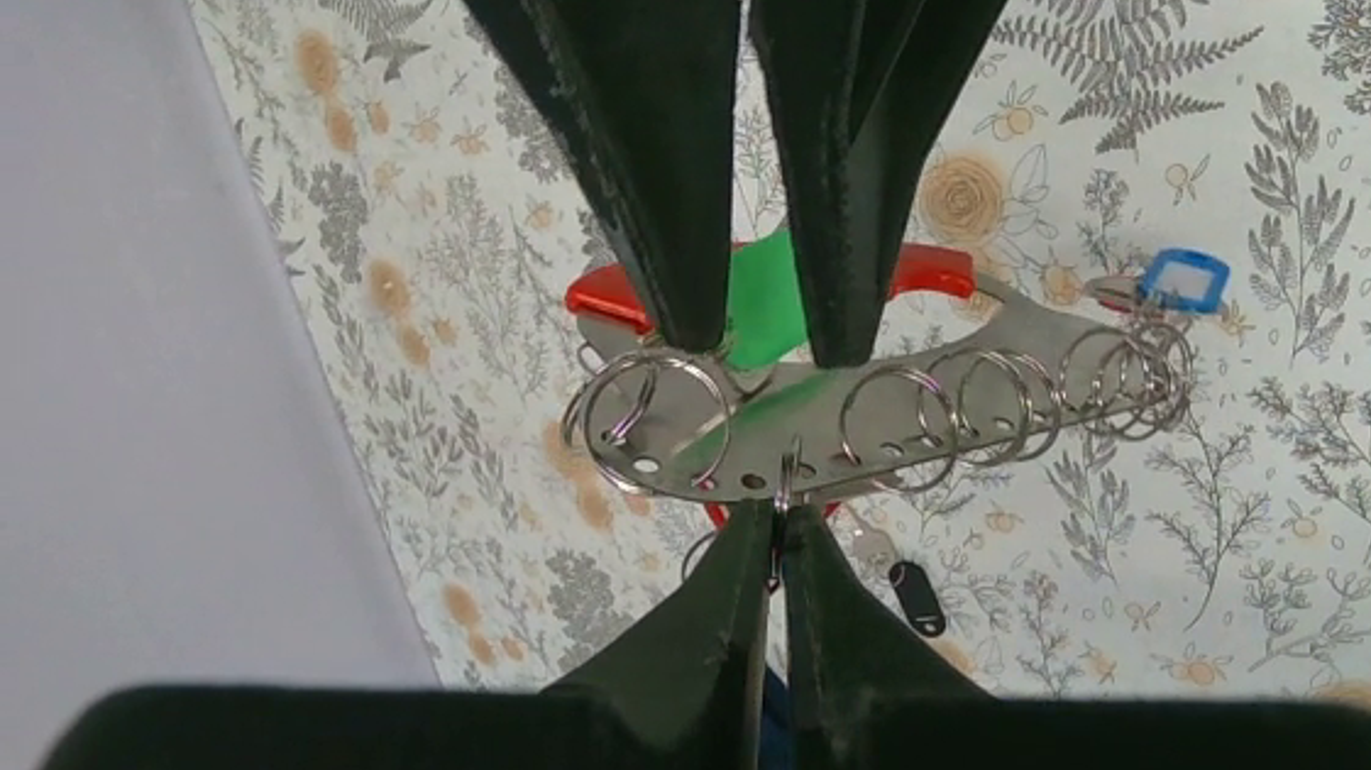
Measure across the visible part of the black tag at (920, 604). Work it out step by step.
Real span ≈ 4.8 cm
Edge pixels: (901, 560), (934, 637)
Span in the image = √((934 − 901)² + (637 − 560)²) = 84 px
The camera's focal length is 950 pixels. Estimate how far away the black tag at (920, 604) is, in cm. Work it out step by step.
Distance from the camera = focal length × real span / span in the image = 950 × 4.8 / 84 = 54.3 cm
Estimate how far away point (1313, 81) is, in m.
0.338
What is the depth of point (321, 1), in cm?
56.8
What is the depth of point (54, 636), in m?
0.589
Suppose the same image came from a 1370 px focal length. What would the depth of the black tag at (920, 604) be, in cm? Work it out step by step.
Distance from the camera = focal length × real span / span in the image = 1370 × 4.8 / 84 = 78.3 cm
